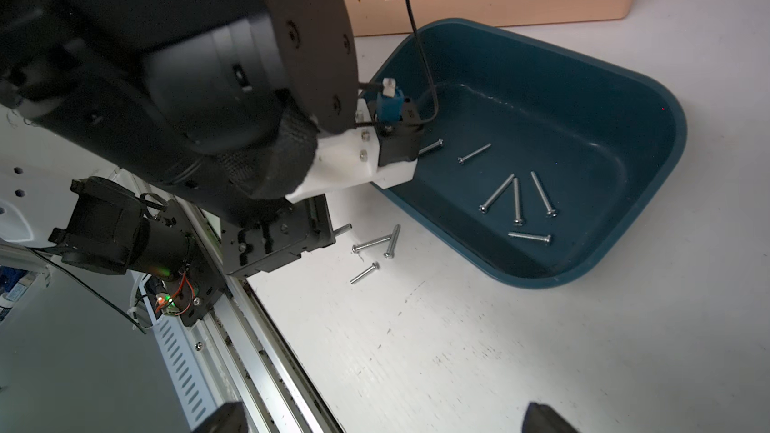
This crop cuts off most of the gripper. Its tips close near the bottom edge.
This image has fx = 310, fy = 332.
Should the end effector go left or right so it's aligned with the dark teal storage box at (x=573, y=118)?
Pretty sure it's right.
Up or down, and how much, to bring the fingers in line with the dark teal storage box in the wrist camera picture? Answer in mm.
Around 61 mm up, I think.
Robot, is the screw at (x=510, y=178) under 560 mm from your finger tips? True or false?
true
